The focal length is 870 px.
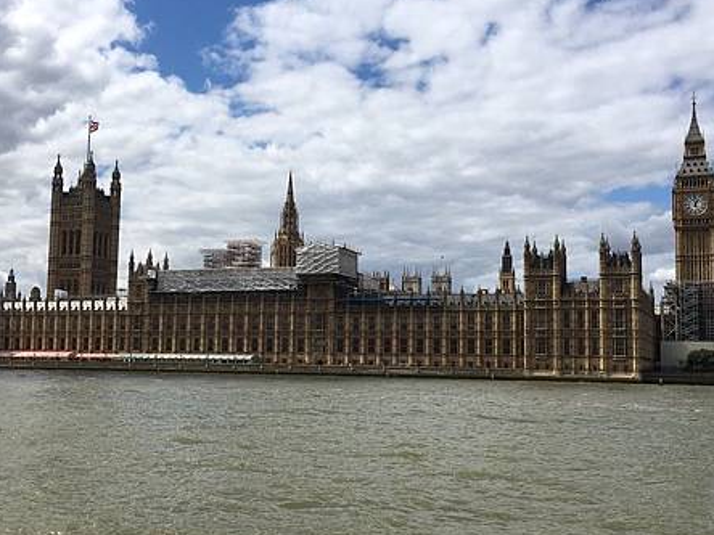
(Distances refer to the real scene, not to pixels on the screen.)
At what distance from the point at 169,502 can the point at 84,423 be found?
21003mm

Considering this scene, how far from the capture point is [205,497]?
2318 centimetres

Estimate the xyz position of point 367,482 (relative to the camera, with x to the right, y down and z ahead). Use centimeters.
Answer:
(31, 644, 2599)

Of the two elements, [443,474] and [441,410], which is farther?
[441,410]

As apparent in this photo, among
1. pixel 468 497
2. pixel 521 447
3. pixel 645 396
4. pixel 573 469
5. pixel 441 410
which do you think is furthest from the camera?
pixel 645 396

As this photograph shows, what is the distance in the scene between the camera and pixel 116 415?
46.5 m

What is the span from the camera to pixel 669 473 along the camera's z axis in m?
29.1

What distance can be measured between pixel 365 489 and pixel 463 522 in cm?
466

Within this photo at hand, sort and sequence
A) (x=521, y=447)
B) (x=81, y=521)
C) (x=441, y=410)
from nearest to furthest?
1. (x=81, y=521)
2. (x=521, y=447)
3. (x=441, y=410)

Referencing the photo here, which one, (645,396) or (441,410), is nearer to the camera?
(441,410)

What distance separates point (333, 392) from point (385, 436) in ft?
116

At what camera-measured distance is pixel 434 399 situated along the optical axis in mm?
66213

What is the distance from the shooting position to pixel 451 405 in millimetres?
58697

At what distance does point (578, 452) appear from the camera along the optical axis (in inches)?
1330

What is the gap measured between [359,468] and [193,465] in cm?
550

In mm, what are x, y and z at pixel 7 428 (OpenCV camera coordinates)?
(-15671, 7218, 38433)

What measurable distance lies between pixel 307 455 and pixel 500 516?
36.4 ft

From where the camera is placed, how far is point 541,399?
68164 millimetres

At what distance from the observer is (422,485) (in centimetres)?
2558

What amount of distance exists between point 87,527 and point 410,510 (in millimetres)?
7933

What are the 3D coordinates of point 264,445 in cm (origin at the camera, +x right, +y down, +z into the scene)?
(-362, 700, 3396)

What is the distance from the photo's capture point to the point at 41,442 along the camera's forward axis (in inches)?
1315

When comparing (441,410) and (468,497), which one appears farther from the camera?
(441,410)
